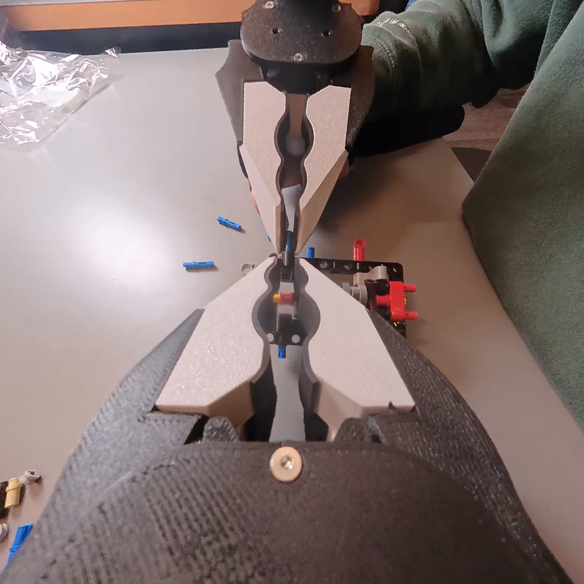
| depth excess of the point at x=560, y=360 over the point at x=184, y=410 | 10 cm |
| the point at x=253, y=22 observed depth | 15 cm |
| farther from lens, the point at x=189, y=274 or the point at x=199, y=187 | the point at x=199, y=187 |
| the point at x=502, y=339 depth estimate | 18 cm |
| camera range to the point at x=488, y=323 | 19 cm |
